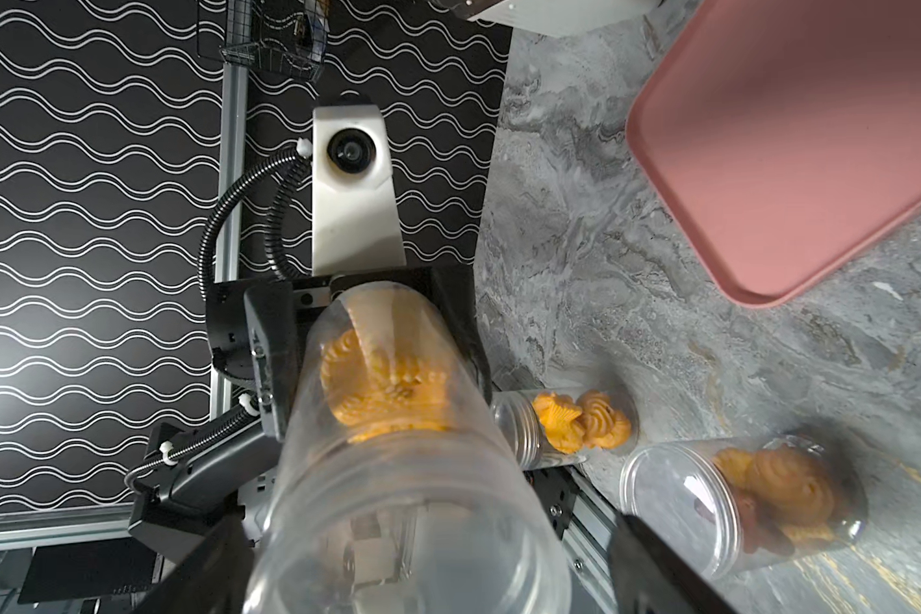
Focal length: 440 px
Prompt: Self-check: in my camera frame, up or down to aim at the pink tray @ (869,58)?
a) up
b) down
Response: a

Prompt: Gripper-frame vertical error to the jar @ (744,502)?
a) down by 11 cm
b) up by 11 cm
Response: a

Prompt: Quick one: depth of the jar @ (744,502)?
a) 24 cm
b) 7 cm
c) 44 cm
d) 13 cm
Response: a

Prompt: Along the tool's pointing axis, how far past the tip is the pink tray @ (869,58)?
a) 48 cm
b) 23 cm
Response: b

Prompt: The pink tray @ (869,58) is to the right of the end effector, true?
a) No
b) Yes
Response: b

